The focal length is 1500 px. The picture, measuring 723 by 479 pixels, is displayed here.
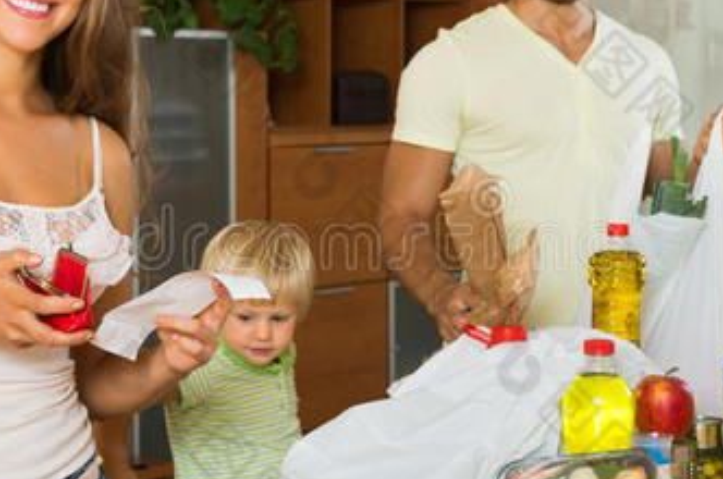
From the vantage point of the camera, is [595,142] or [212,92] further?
[212,92]

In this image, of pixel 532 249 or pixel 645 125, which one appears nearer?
pixel 532 249

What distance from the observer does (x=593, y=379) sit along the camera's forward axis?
1914mm

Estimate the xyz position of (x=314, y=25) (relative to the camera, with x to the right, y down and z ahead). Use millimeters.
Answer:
(-149, -683, 4781)

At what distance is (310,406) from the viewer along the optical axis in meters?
4.73

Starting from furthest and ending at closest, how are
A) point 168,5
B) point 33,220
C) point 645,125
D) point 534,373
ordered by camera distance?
point 168,5
point 645,125
point 534,373
point 33,220

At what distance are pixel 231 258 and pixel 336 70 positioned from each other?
3.02 meters

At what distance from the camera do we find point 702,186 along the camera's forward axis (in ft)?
7.53

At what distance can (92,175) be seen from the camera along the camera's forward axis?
1.80 metres

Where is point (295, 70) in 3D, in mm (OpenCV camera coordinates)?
(-216, -549, 4881)

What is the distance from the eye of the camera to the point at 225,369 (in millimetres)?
2166

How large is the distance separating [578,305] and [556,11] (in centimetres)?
52

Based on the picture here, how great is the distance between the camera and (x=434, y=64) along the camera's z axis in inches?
104

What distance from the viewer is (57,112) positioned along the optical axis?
181cm

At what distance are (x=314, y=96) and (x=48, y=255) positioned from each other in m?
3.24

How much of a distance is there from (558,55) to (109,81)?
1.02m

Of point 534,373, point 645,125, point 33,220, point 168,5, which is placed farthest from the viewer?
point 168,5

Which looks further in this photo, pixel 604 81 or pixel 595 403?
pixel 604 81

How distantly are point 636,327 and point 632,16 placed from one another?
3.03 meters

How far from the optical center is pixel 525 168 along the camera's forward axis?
258 centimetres

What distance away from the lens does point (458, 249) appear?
217 centimetres

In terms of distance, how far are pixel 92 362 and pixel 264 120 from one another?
274 cm

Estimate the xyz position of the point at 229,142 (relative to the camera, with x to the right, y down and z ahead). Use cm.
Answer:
(-39, -29, 447)
